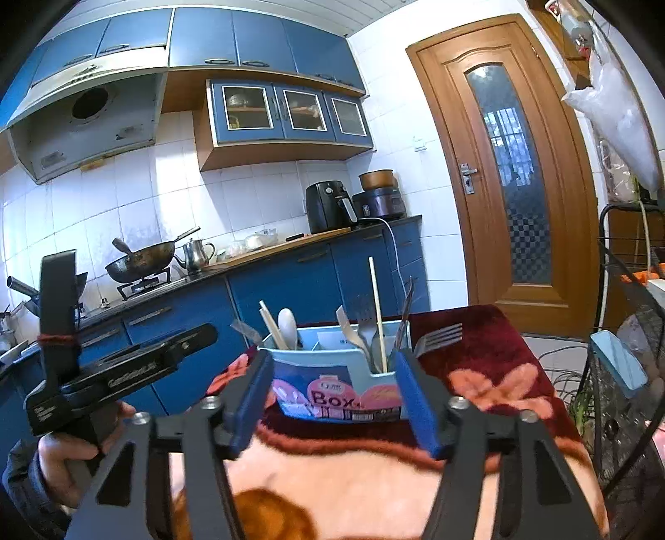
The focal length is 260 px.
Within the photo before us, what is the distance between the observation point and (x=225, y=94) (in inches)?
34.45

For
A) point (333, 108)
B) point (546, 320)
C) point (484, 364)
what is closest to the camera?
point (484, 364)

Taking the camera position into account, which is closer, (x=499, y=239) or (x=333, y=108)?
(x=499, y=239)

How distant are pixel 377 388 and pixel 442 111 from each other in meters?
1.56

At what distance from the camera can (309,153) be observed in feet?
4.69

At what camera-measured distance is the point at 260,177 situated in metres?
1.36

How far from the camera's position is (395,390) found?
0.876 ft

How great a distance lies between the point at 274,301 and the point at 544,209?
139.9cm

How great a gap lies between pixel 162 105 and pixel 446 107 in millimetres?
1572

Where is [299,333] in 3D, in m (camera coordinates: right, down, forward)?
(-0.048, 0.064, 0.357)

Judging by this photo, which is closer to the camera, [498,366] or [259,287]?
[498,366]

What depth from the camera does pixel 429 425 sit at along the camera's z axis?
0.07 metres

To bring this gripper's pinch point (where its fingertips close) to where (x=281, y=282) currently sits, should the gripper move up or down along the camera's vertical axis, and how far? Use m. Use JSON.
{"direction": "up", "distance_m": 0.059}

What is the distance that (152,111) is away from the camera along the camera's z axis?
2.257ft

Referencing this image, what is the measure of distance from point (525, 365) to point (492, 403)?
0.08m

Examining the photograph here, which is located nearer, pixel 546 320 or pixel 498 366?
pixel 498 366

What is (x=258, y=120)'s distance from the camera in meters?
1.01

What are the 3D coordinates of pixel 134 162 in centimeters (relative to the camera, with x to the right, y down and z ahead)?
(-100.4, -63.7, 87.8)

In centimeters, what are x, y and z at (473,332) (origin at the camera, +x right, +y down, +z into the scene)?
(26.5, 8.3, 42.6)

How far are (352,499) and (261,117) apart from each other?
54.89 inches

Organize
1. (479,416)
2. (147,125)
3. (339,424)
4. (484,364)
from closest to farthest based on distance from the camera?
(479,416) < (339,424) < (484,364) < (147,125)

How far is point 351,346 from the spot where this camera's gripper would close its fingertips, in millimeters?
208

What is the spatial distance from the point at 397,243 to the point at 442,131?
75.1cm

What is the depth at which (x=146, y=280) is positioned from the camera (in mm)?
789

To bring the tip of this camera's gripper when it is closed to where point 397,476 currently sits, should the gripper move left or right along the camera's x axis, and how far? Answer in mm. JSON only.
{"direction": "right", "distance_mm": 64}

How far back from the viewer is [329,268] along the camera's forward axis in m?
1.08

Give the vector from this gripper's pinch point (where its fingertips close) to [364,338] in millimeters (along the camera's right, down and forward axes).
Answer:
(39, 28, 191)
